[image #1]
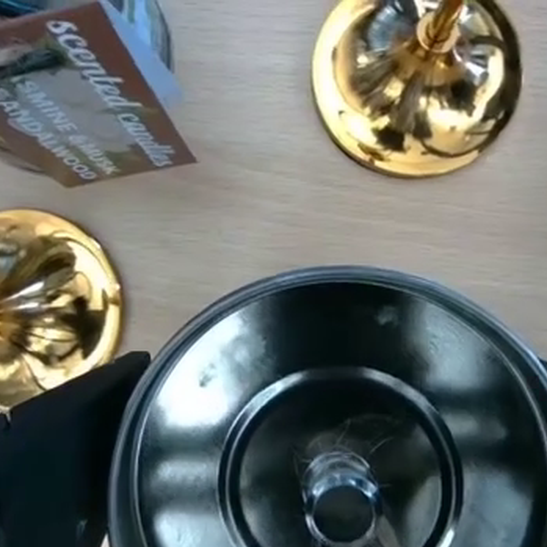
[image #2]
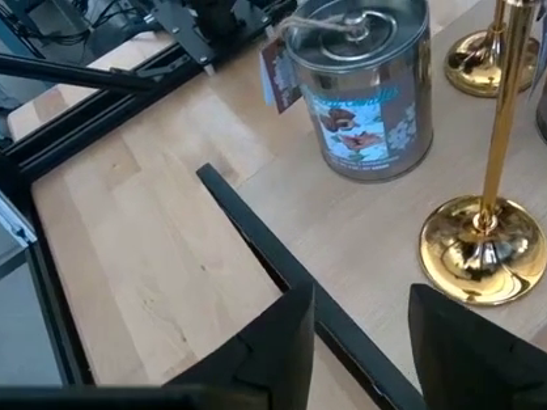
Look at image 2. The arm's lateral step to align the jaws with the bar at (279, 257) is 4 cm to the left.
